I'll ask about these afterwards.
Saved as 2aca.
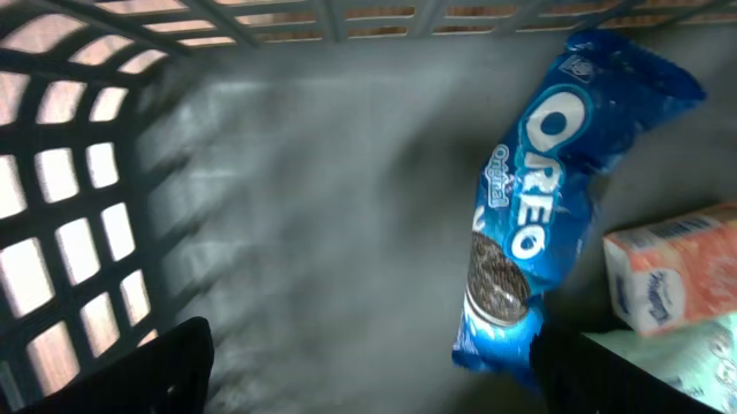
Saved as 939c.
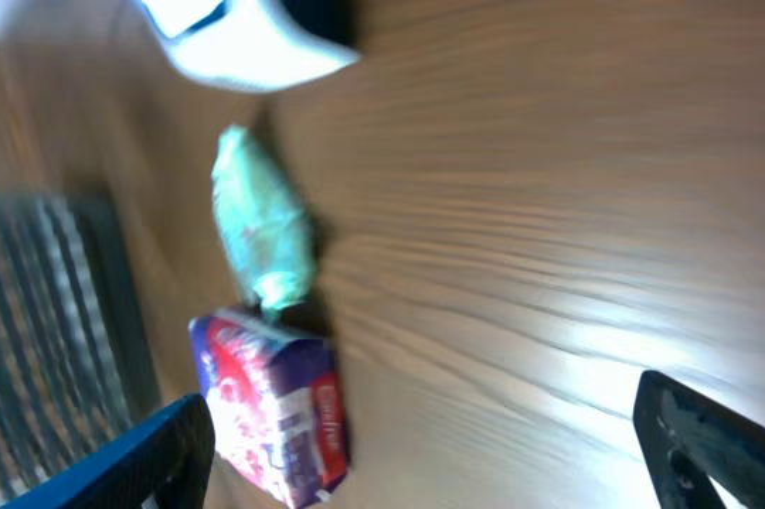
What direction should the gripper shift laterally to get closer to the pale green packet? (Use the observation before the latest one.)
right
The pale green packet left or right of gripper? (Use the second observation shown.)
left
